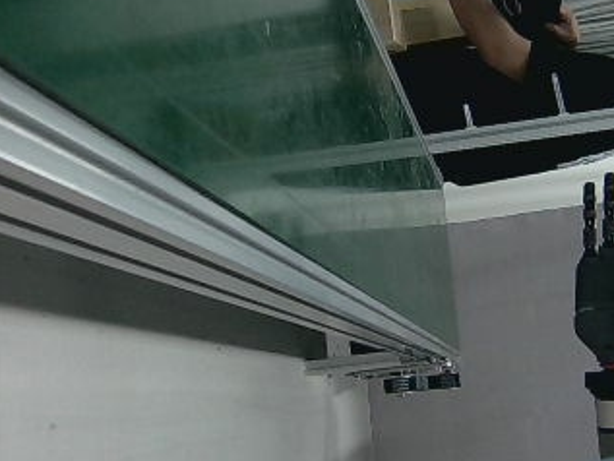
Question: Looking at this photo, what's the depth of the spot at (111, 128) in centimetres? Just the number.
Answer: 29

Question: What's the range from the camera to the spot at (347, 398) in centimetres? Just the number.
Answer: 145

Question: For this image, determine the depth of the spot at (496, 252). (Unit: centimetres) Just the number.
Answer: 164

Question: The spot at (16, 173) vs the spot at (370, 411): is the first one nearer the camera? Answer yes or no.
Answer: yes

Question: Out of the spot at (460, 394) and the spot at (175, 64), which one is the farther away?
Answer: spot at (460, 394)

